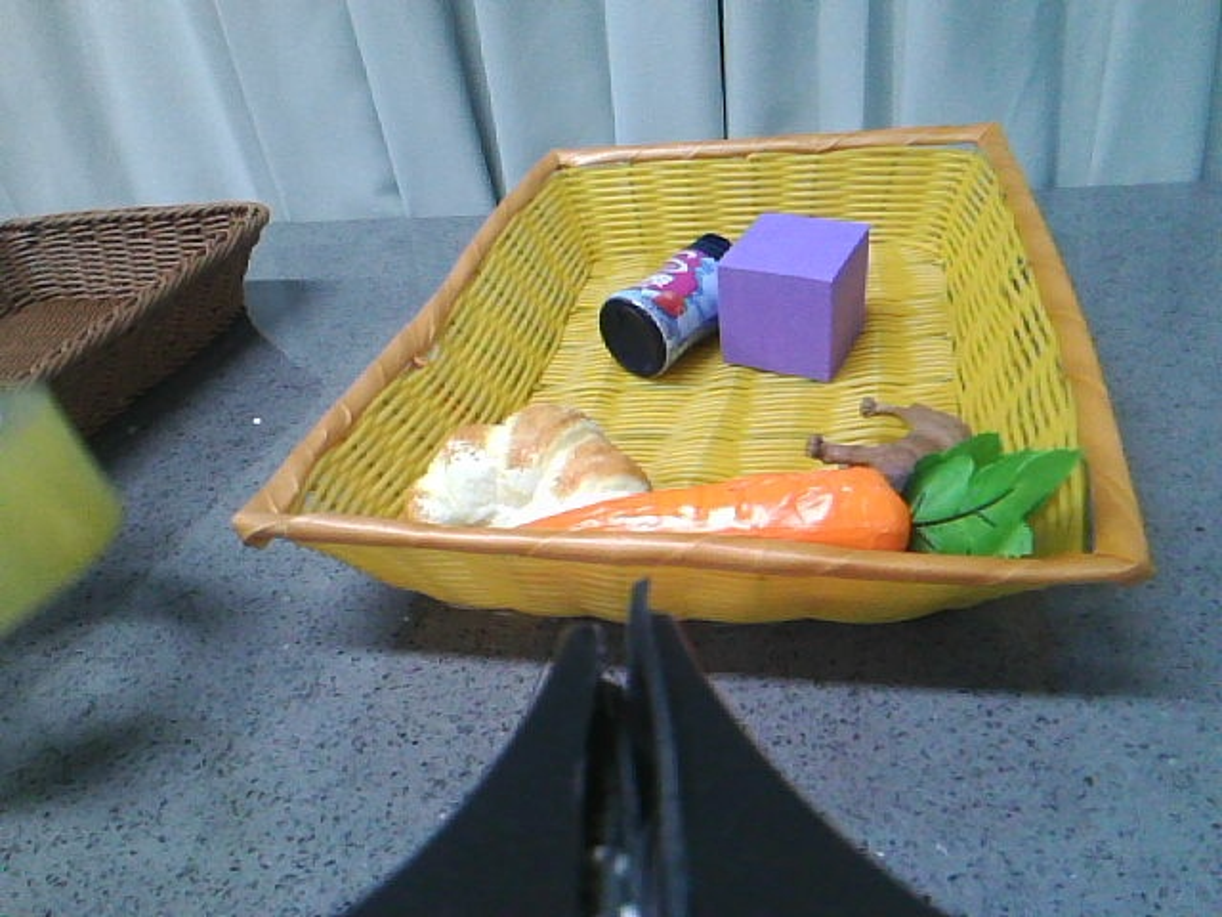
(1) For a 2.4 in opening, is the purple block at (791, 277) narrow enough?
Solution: No.
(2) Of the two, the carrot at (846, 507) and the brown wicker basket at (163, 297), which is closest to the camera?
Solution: The carrot.
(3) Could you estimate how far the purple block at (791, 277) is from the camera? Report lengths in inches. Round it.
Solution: 18 in.
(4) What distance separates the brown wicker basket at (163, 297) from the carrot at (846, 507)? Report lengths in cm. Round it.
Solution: 41 cm.
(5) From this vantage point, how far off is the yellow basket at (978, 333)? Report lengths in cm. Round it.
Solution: 45 cm.
